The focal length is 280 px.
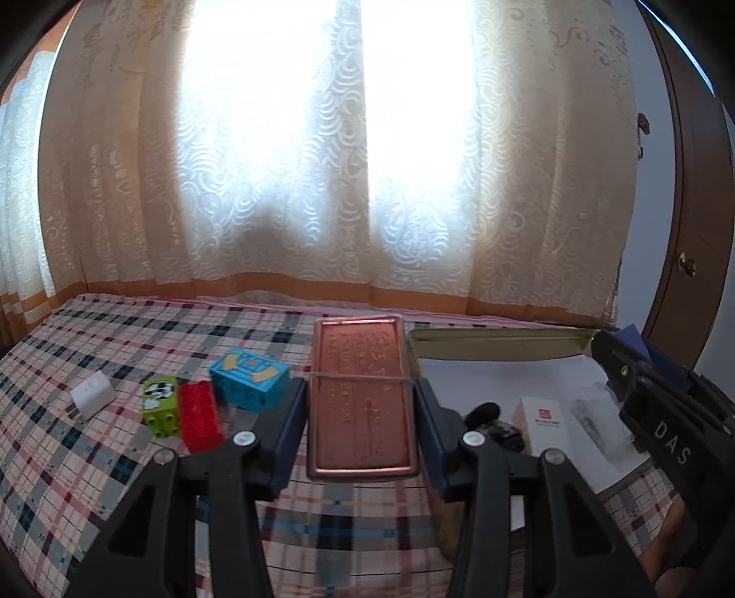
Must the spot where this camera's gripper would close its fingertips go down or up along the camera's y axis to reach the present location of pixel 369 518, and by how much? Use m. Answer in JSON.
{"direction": "down", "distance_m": 0.092}

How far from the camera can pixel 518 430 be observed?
167mm

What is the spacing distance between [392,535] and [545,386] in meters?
0.224

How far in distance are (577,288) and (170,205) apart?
2.127 ft

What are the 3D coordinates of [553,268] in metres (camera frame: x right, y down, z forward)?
(0.299, -0.072, 0.357)

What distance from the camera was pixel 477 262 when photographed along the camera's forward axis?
1.215 feet

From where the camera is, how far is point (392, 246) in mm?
358

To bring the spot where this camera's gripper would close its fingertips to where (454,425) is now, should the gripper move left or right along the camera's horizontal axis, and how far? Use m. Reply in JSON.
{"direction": "right", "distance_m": 0.031}

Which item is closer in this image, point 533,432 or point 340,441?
point 340,441

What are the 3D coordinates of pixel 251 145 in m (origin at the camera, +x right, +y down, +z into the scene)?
(-0.147, -0.230, 0.311)

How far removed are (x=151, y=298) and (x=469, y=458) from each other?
497 millimetres

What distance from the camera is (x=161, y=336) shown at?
29.4 centimetres

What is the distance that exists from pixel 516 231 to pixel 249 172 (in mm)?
380

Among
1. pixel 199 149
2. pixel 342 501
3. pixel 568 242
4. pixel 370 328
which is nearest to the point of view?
pixel 370 328

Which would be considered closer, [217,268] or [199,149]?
[199,149]

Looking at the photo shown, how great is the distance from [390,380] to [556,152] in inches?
15.43

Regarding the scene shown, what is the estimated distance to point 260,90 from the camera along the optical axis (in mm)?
259

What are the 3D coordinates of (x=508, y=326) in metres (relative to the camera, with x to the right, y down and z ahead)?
(0.218, 0.017, 0.373)

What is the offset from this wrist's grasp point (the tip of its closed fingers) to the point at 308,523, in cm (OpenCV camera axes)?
(-3.1, 9.2, 0.5)

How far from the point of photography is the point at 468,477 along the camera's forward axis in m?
0.065

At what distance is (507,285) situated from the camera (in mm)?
378

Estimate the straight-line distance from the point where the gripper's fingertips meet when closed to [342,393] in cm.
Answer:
2.5

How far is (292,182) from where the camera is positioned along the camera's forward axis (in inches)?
12.85

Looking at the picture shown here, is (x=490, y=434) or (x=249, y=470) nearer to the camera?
(x=249, y=470)

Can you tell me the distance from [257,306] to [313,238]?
127 mm

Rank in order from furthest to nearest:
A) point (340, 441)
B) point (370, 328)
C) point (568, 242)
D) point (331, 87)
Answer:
point (568, 242) → point (331, 87) → point (370, 328) → point (340, 441)

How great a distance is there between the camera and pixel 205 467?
2.59 inches
